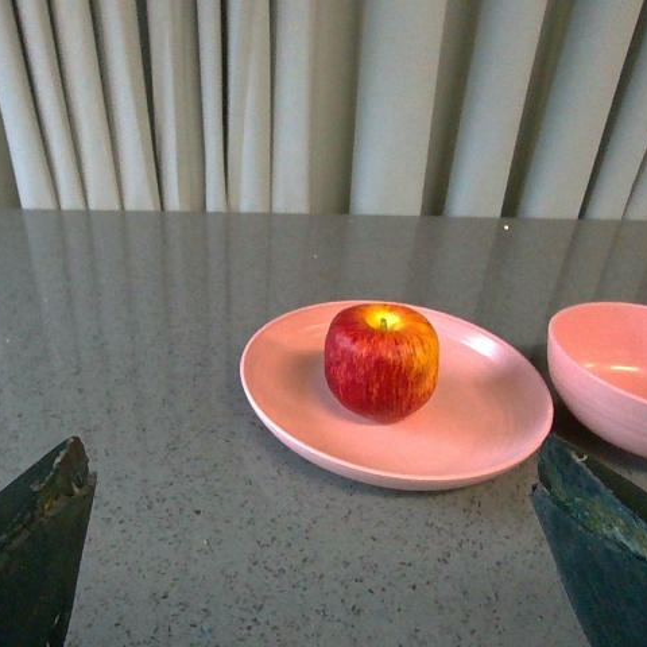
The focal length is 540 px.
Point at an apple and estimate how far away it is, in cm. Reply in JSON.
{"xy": [382, 347], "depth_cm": 30.2}
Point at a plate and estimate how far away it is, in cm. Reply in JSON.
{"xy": [484, 421], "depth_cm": 34.1}
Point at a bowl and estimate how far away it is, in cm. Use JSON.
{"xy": [615, 353], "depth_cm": 37.8}
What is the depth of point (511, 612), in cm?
23.2
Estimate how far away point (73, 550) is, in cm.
9.1
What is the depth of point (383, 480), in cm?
26.8
